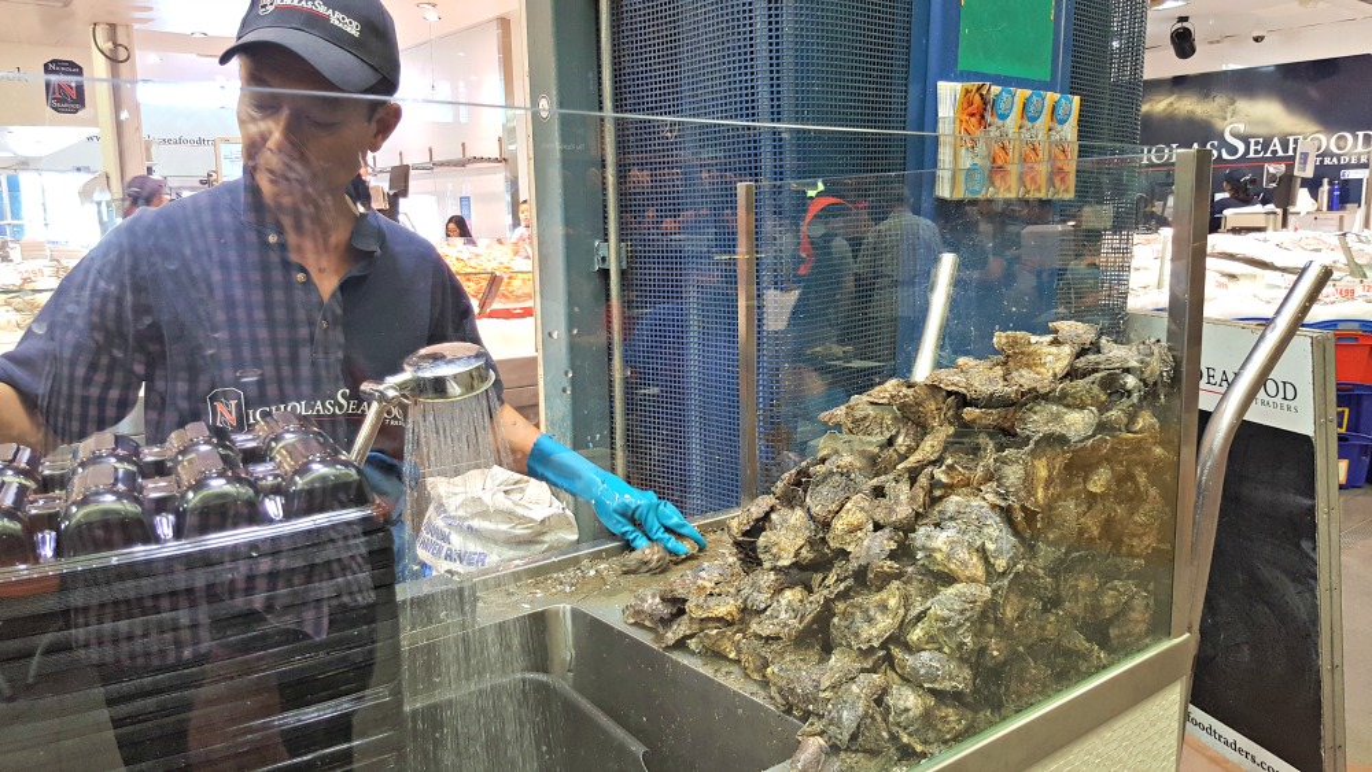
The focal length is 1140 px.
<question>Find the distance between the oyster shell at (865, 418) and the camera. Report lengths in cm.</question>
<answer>roughly 148.6 centimeters</answer>
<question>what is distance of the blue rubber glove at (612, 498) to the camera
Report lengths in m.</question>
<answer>roughly 1.608 meters</answer>
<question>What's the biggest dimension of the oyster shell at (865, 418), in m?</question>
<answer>roughly 0.113 meters</answer>
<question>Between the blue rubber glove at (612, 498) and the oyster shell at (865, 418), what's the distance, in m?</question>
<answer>roughly 0.377 meters</answer>
